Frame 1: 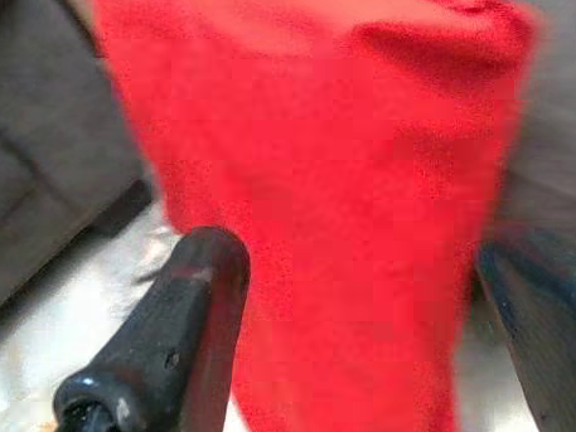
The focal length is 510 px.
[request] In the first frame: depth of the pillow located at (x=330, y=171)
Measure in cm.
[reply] About 27.5 cm
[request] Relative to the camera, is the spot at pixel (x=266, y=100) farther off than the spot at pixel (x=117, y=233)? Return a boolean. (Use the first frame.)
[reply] False
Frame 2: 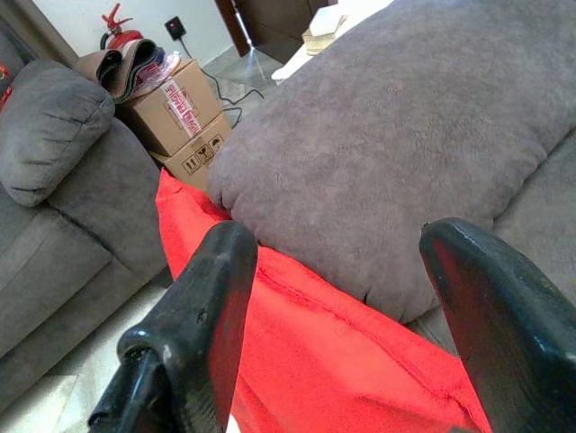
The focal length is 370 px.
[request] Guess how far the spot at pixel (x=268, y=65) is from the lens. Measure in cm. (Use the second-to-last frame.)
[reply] About 27.0 cm
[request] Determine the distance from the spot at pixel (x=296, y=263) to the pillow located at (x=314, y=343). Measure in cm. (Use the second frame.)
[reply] About 7.1 cm
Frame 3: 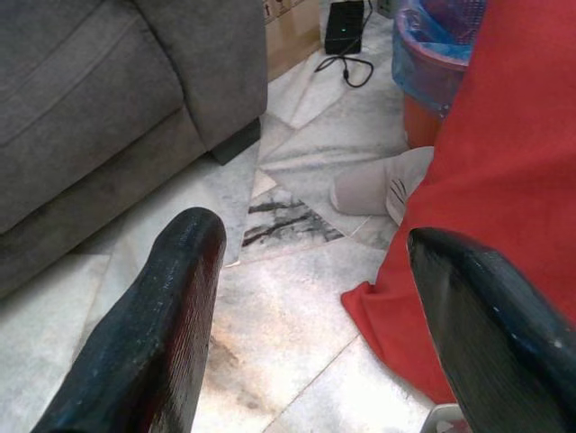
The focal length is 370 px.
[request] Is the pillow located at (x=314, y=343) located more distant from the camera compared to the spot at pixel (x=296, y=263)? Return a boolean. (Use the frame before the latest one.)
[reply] False
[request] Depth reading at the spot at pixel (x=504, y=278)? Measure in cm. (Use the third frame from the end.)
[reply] About 9.2 cm
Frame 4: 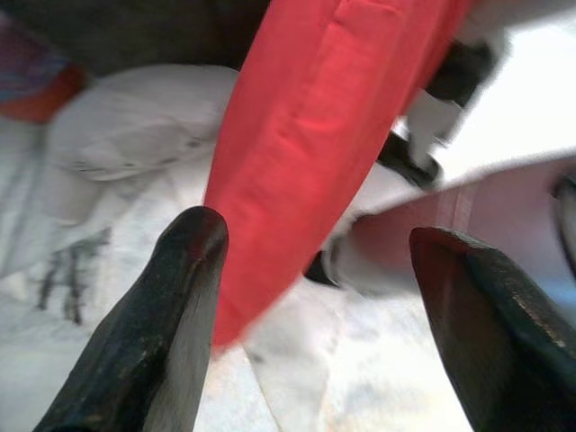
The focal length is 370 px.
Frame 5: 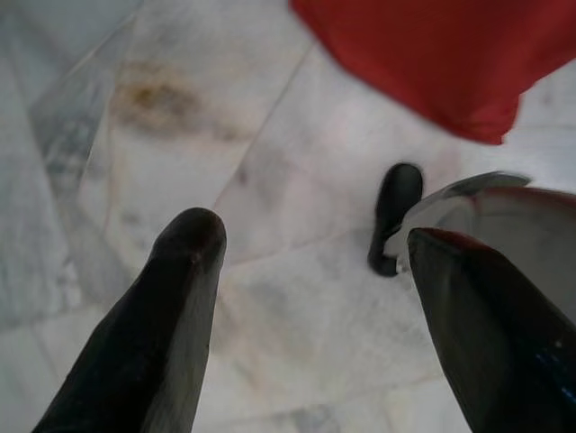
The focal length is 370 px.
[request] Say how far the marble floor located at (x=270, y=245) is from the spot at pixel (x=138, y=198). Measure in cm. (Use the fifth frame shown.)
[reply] About 25.1 cm
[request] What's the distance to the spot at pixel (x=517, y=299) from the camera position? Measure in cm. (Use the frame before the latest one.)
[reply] About 6.3 cm
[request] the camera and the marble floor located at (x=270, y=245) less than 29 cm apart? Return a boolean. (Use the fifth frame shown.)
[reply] False
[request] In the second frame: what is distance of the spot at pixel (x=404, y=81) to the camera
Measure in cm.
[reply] About 33.7 cm
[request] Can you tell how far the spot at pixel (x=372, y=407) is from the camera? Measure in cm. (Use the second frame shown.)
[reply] About 23.1 cm
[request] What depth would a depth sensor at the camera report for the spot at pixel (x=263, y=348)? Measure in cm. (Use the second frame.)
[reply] About 28.2 cm
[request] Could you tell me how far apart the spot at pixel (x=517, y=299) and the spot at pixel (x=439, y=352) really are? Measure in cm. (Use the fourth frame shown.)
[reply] About 2.9 cm
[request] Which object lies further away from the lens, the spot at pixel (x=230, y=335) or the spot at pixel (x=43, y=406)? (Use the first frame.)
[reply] The spot at pixel (x=43, y=406)
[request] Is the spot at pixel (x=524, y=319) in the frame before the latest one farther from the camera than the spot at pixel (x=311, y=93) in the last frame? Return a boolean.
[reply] False
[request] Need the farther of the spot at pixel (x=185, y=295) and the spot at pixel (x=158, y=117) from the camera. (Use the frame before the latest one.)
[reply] The spot at pixel (x=158, y=117)
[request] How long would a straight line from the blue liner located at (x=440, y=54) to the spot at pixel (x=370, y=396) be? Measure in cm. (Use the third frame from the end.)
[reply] About 53.2 cm
